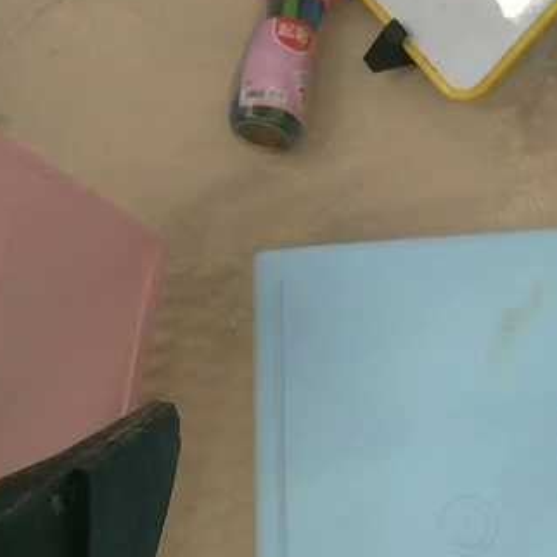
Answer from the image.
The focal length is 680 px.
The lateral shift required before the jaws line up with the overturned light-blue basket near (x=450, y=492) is 3.5 centimeters right.
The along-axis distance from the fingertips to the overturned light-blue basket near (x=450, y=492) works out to 5.6 centimeters.
